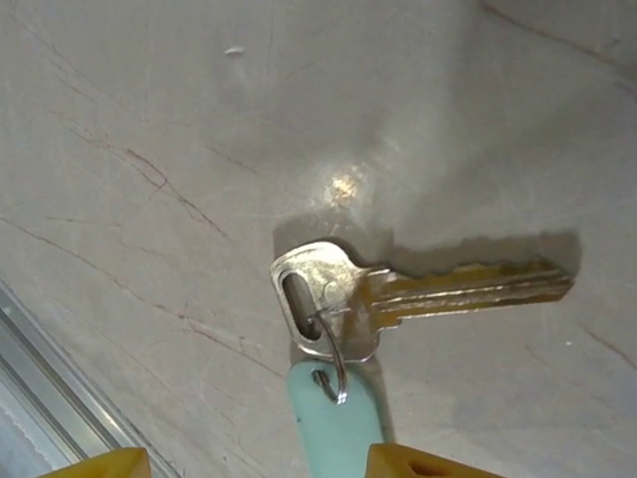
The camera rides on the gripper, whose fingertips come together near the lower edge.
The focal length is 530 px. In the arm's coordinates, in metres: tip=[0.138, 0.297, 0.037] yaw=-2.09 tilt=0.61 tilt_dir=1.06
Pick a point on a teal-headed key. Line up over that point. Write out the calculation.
Teal-headed key: pixel (339, 435)
Spot straight below the gripper: (329, 392)
Gap right in the image: about 0.004 m
Gap up in the image: about -0.011 m
Image right, in the arm's axes = (cos(yaw), sin(yaw)) = (cos(-2.09), sin(-2.09)) = (-0.496, -0.868)
Image up, in the arm's axes = (-sin(yaw), cos(yaw)) = (0.868, -0.496)
Move = gap right * image right + gap up * image up = 0.004 * (-0.496, -0.868) + (-0.011) * (0.868, -0.496) = (-0.012, 0.002) m
Goal = tip + move = (0.138, 0.297) + (-0.012, 0.002) = (0.126, 0.299) m
Distance to move = sqrt((-0.012)^2 + 0.002^2) = 0.012 m
Lined up already (within 0.02 m)? 0.012 < 0.02, so yes
